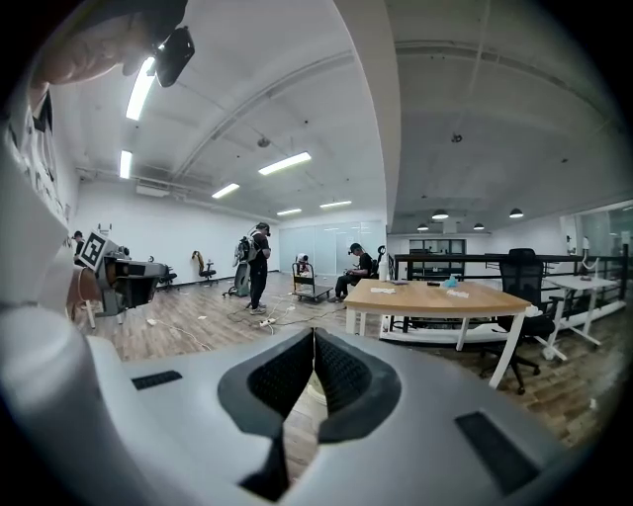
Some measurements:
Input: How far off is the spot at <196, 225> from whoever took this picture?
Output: 169.4 inches
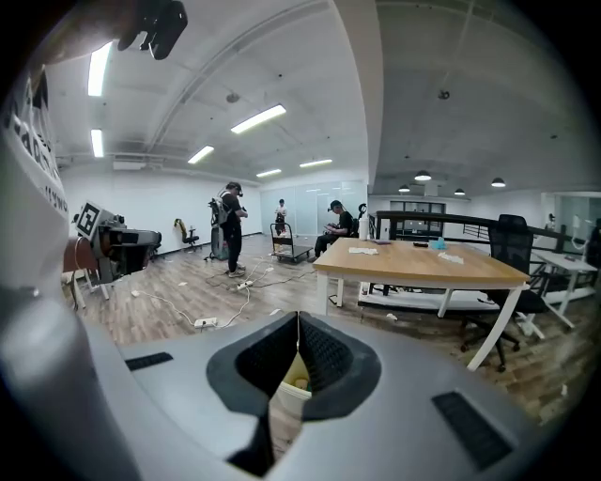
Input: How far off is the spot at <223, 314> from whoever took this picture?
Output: 53.3 inches
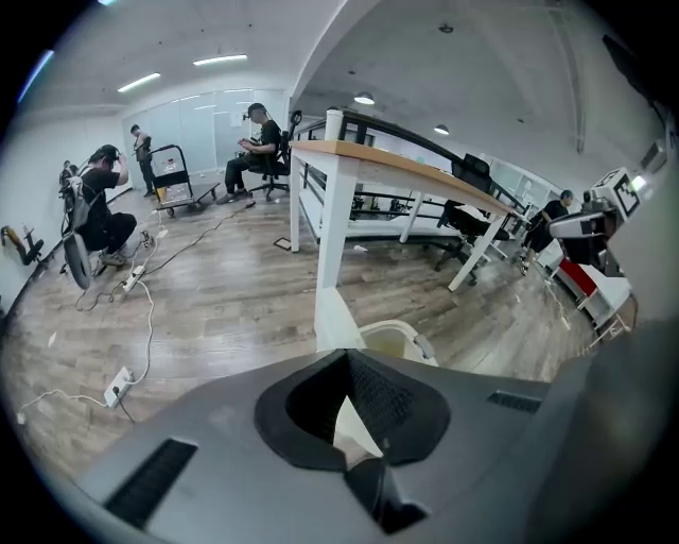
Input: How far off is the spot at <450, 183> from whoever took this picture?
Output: 14.9 inches
